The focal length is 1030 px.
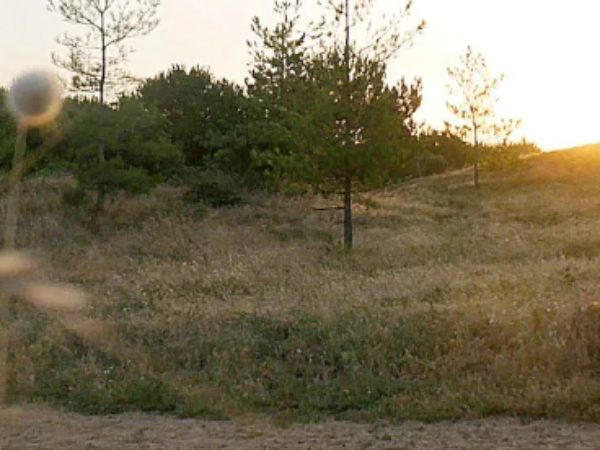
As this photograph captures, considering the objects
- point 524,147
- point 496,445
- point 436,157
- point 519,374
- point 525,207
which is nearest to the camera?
point 496,445

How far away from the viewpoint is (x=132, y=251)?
66.1 feet

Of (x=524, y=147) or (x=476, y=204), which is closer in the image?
(x=476, y=204)

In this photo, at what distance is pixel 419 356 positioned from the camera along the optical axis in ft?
28.2

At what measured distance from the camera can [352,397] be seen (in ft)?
25.3

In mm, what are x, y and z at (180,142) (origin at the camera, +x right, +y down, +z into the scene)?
(-5120, -3513, 44209)

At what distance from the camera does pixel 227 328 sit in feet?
32.7

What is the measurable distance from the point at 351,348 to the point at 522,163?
1356 inches

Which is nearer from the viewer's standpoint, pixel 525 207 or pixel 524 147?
pixel 525 207

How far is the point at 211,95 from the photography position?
47.9m

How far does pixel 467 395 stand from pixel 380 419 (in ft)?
2.17

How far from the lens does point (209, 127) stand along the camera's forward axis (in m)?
45.3

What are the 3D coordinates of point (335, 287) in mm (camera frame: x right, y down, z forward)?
(465, 832, 13576)

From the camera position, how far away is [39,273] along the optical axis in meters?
17.1

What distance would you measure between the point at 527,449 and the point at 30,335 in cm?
600

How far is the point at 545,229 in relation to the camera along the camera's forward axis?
23764 millimetres

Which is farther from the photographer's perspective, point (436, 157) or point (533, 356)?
point (436, 157)

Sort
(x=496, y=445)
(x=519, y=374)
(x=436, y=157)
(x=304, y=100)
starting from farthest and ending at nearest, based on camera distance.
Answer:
(x=436, y=157)
(x=304, y=100)
(x=519, y=374)
(x=496, y=445)

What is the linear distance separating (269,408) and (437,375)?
137 centimetres

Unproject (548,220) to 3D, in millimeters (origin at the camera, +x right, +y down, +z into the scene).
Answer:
(6336, -102, 26088)

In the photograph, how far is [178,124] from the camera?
46152 millimetres

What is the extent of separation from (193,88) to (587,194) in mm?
22579

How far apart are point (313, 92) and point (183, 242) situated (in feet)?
15.7
